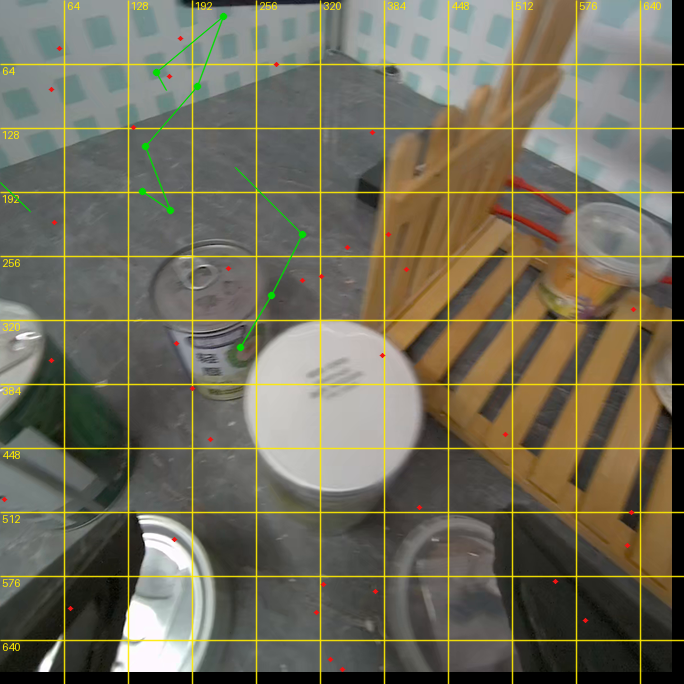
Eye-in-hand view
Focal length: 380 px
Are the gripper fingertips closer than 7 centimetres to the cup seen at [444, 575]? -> Nope
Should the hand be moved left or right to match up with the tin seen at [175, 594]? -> Left
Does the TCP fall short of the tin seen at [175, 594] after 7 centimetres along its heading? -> Nope
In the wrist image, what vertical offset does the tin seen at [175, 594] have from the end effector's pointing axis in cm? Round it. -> 9 centimetres down
